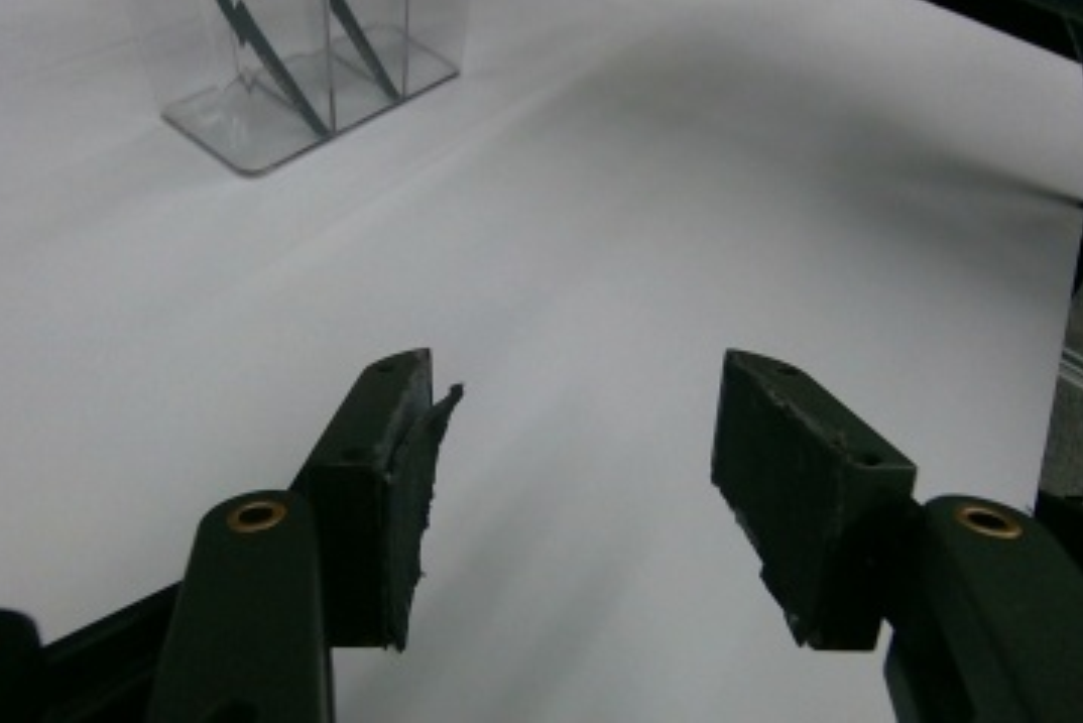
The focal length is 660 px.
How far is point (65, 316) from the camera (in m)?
0.20
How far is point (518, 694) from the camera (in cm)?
16.2
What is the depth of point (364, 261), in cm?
23.7
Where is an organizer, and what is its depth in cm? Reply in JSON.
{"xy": [273, 68], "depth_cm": 23.0}
